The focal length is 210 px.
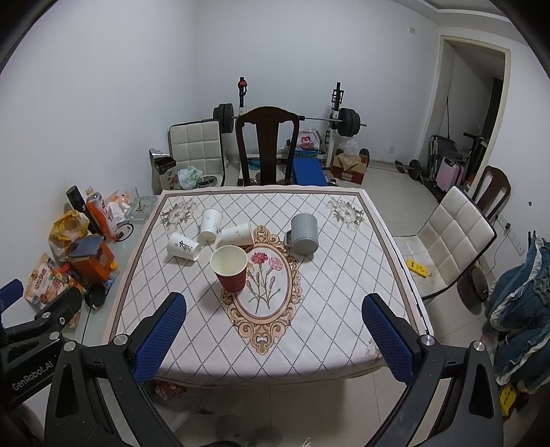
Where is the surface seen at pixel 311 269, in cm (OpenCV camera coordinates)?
(11.0, 10.2, 60.0)

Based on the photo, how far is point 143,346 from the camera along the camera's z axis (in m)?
0.068

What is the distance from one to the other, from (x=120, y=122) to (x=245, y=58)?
163.2 centimetres

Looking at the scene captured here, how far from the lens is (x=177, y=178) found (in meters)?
1.240

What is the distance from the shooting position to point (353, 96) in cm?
200.7

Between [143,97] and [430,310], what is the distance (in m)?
2.361

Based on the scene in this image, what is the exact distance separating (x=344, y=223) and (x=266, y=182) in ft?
2.896

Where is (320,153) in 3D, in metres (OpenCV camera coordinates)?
(0.561, -0.955, 2.365)

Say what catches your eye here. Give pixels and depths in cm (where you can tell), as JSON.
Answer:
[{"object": "grey ribbed mug", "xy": [304, 233], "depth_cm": 59.4}, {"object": "orange box", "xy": [91, 261]}, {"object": "dark wooden chair", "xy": [268, 144], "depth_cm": 134.3}, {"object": "white padded chair", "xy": [453, 237], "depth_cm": 83.1}, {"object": "clothed table", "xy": [327, 309], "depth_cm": 51.1}, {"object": "logo", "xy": [183, 246], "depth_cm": 57.4}]

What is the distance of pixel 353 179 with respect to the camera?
229.2cm

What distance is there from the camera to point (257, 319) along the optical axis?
49.0cm

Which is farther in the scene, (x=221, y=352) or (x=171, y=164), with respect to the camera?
(x=171, y=164)

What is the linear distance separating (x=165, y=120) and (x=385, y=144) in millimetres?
2708

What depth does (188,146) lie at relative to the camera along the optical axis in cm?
141.0

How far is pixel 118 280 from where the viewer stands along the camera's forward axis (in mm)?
542

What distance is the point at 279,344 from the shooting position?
445 millimetres

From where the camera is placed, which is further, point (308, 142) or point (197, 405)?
point (308, 142)

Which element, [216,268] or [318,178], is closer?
[216,268]
